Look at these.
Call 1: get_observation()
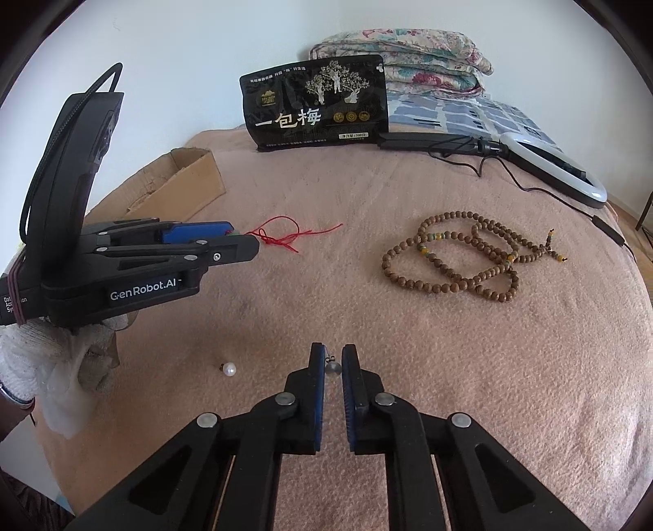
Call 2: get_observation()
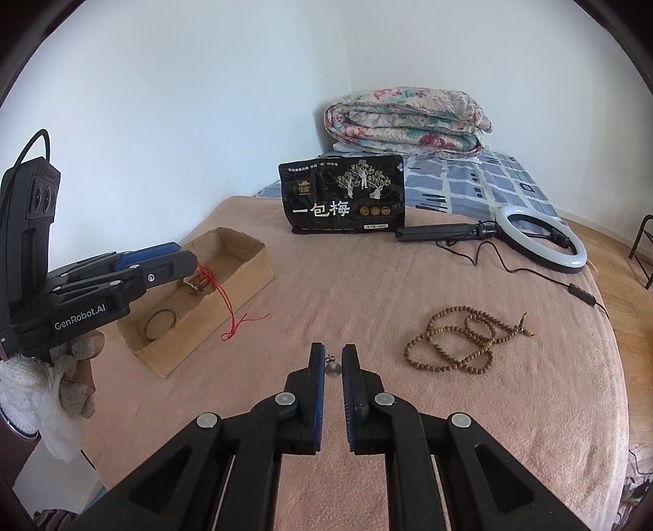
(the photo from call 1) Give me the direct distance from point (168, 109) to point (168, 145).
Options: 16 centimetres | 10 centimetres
10 centimetres
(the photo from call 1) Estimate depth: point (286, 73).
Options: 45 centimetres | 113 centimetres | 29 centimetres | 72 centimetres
29 centimetres
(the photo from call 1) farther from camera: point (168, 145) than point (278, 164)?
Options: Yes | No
Yes
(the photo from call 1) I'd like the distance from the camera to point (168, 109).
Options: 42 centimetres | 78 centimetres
42 centimetres
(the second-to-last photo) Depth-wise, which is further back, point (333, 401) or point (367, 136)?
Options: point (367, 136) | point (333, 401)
point (367, 136)
